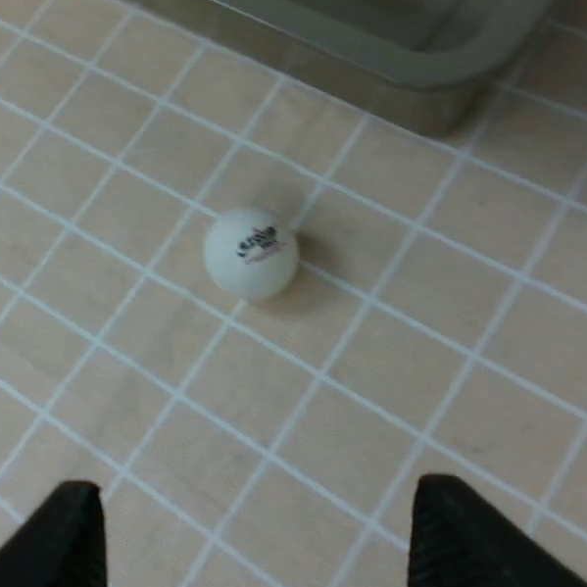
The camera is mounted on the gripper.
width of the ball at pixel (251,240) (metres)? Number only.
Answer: 0.040
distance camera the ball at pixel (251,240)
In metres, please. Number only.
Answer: 0.360
